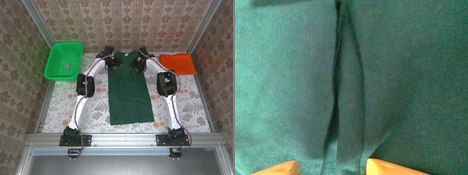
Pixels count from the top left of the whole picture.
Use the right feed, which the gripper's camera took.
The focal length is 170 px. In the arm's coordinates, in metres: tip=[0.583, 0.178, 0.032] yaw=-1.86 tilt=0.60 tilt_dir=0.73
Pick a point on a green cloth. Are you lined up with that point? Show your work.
Green cloth: at (279, 86)
Spot straight below the gripper: (333, 167)
Gap right in the picture ≈ -0.039 m
Gap up in the picture ≈ 0.045 m
Picture right, in the arm's axes = (cos(yaw), sin(yaw)) = (cos(-1.86), sin(-1.86)) = (-0.285, -0.958)
Picture up, in the arm's axes = (-sin(yaw), cos(yaw)) = (0.958, -0.285)
Move = gap right · picture right + gap up · picture up = -0.039 · (-0.285, -0.958) + 0.045 · (0.958, -0.285) = (0.054, 0.025) m
Target = tip + move = (0.583, 0.178) + (0.054, 0.025) = (0.637, 0.203) m
Distance to move = √(0.054² + 0.025²) = 0.060 m
Lined up (within 0.02 m)? 0.060 ≥ 0.02, so no
